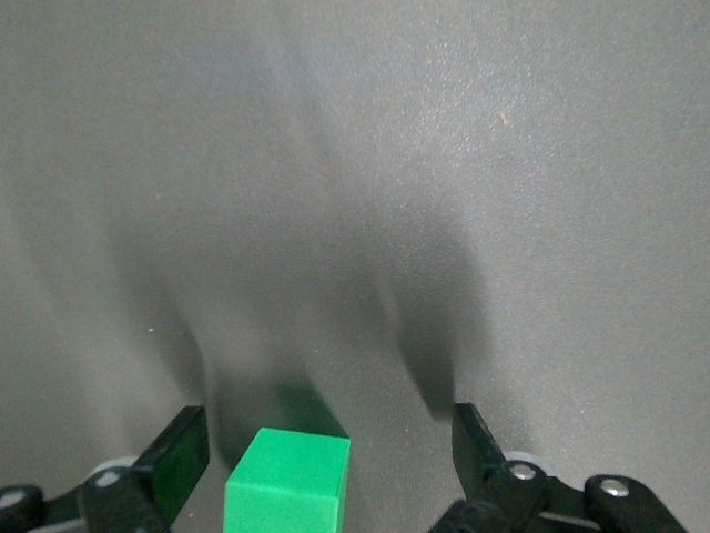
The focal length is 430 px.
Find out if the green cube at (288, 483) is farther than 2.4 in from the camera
yes

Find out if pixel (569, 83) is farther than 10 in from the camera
no

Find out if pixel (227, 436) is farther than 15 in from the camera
no

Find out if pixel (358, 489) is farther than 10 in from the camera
no

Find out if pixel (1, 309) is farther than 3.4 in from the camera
yes

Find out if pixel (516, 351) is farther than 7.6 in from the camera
no

